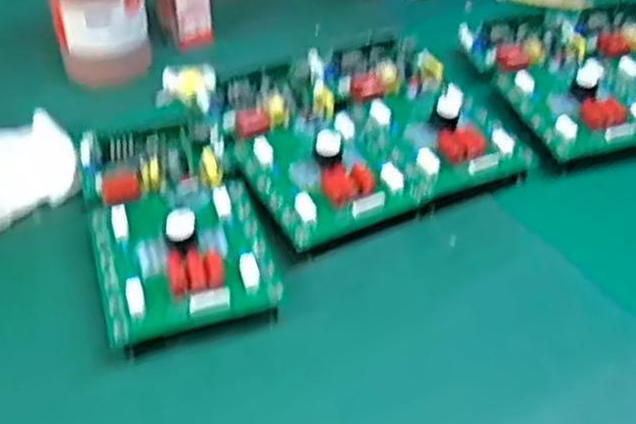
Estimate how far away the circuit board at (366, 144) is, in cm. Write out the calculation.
Edges: (201, 96), (531, 165)
Real span ≈ 31.3 cm
Apparent span = √((531 − 201)² + (165 − 96)²) = 337 px
Focal length ≈ 760 px
Distance from the camera = focal length × real span / apparent span = 760 × 31.3 / 337 = 70.6 cm
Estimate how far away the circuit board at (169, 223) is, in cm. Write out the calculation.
Edges: (161, 126), (198, 328)
Real span ≈ 16.0 cm
Apparent span = √((198 − 161)² + (328 − 126)²) = 205 px
Distance from the camera = focal length × real span / apparent span = 760 × 16.0 / 205 = 59.3 cm
